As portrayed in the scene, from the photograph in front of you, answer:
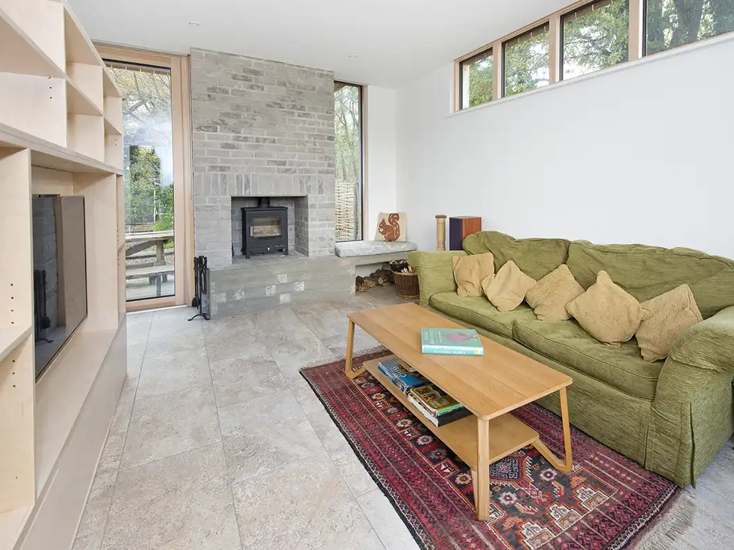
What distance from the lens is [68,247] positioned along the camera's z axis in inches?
84.7

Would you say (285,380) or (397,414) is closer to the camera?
(397,414)

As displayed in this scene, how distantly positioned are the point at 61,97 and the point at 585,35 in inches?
135

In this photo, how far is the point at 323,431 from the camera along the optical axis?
2.19 meters

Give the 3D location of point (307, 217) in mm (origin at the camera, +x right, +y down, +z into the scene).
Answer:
(-697, -677, 4891)

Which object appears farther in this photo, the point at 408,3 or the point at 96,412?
the point at 408,3

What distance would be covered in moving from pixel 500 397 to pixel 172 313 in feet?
12.3

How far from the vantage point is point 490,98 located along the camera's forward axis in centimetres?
404

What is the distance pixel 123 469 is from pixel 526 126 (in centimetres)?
371

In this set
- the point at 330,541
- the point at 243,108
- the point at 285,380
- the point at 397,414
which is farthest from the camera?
the point at 243,108

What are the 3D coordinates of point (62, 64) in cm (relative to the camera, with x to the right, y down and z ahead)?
(-127, -88, 178)

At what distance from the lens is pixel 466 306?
3.08 m

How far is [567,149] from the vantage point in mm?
3238

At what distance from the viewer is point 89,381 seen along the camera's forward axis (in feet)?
6.09

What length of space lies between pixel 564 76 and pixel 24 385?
3.82 m

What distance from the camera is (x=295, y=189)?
4.79 metres

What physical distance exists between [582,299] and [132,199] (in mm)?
4265

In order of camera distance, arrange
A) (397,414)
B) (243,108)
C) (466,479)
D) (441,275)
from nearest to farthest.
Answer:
(466,479) < (397,414) < (441,275) < (243,108)

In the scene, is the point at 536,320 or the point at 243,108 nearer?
the point at 536,320

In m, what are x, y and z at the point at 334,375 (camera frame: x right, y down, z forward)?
(-0.22, 0.69, 2.82)

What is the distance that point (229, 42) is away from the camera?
13.0ft

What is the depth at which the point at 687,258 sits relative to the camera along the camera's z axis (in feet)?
7.40

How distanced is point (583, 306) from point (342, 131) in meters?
3.97
